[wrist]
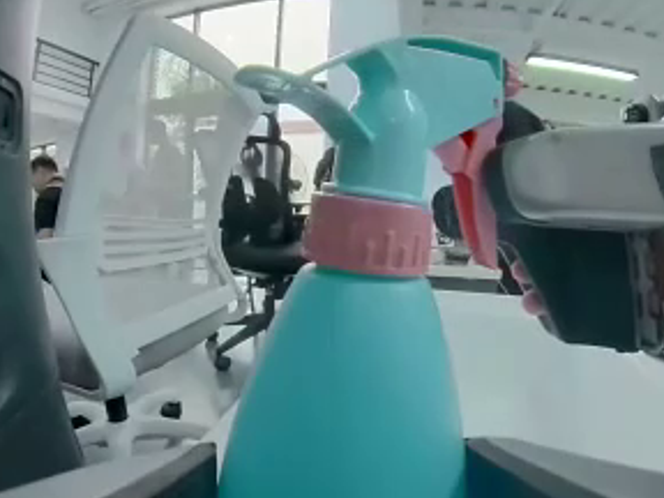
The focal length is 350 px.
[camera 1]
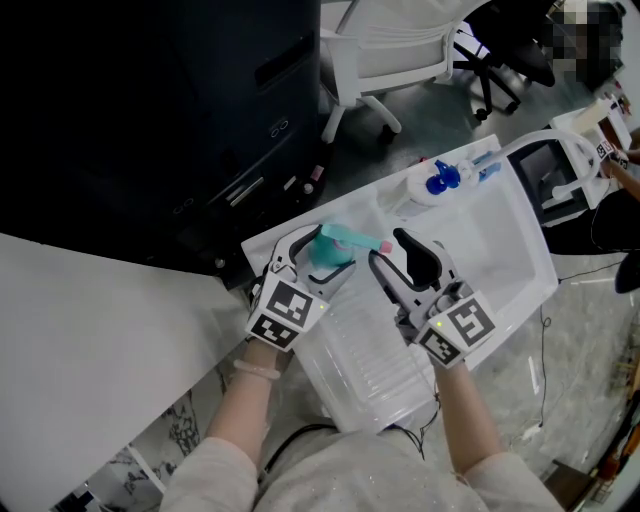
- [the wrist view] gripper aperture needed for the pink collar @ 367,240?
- 0.014 m
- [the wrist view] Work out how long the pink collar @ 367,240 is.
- About 0.026 m.
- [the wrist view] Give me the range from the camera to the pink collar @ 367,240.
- It's roughly 0.066 m from the lens.
